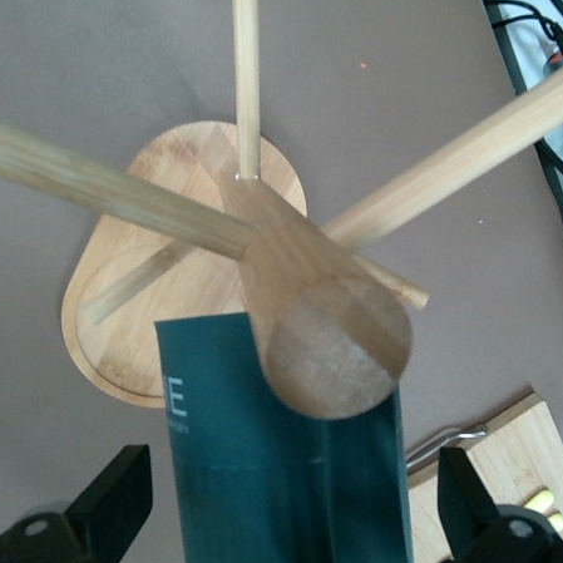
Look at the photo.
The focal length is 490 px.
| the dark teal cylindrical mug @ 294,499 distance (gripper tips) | 5.2 cm. |
